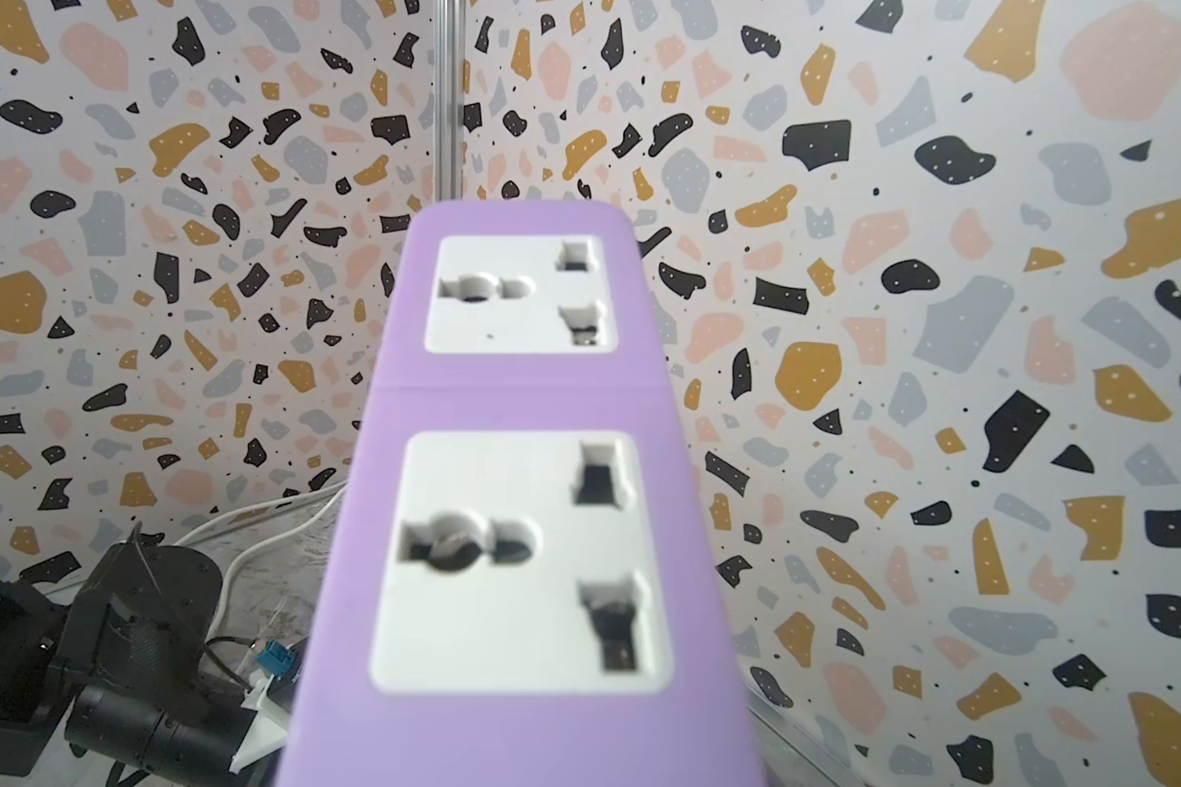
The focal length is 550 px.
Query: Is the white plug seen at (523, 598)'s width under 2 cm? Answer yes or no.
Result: No
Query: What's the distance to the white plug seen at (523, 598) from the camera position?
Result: Roughly 6.2 cm
